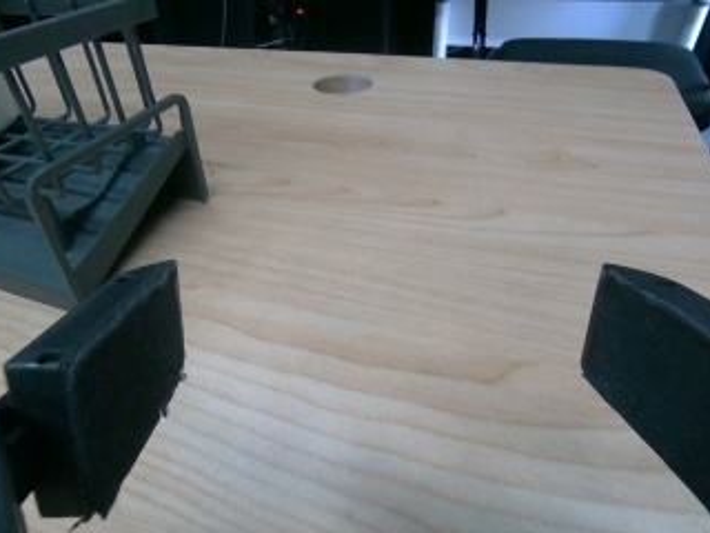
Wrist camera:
The range offset of the spot at pixel <682, 25> beyond the spot at pixel <393, 480> is 1.342 m.
By my estimate, the spot at pixel <56, 356> is 0.059 m from the camera.
The estimated distance from the spot at pixel <56, 356> to the spot at pixel <682, 25> is 1.897 m.
